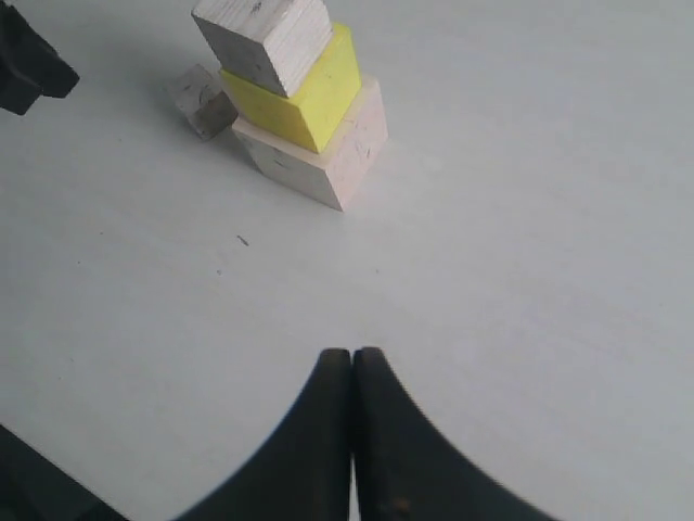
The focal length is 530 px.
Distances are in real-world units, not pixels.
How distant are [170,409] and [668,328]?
1.177ft

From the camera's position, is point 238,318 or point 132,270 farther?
point 132,270

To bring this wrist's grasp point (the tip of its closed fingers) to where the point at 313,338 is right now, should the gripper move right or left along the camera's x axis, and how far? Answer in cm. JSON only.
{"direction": "left", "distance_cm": 2.6}

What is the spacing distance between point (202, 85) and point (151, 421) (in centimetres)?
27.4

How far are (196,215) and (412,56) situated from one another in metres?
0.234

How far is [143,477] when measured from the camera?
393 mm

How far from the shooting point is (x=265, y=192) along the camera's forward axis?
1.491 feet

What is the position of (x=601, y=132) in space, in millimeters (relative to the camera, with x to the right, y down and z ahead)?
(199, -83, 420)

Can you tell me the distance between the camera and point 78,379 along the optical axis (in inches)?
16.84

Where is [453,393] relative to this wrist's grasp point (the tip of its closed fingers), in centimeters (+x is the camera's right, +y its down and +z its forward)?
(7.4, 7.3, 25.4)

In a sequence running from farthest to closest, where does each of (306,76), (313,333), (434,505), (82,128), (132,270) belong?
(82,128), (132,270), (313,333), (306,76), (434,505)

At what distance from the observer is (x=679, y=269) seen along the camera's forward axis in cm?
37.5

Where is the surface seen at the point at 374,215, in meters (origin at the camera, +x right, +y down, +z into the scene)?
(0.023, -0.020, 0.429)

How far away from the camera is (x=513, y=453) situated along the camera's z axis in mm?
355

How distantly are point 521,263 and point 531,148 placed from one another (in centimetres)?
9.6

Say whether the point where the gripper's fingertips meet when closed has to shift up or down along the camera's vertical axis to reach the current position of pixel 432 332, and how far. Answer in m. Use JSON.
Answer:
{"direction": "down", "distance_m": 0.034}

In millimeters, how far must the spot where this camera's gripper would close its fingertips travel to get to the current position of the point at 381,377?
22

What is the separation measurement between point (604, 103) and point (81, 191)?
45.3 cm

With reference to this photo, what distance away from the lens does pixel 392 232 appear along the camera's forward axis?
1.384 feet

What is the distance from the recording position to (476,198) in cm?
41.9

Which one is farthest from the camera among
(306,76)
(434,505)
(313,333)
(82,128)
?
(82,128)

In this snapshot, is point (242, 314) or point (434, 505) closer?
point (434, 505)

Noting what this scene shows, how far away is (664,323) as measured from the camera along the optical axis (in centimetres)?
36.5

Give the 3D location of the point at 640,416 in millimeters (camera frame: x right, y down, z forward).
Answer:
(191, 114, 350)

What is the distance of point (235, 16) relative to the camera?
278 mm

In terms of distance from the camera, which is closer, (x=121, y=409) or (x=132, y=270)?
(x=121, y=409)

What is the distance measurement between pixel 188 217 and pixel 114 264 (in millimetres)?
73
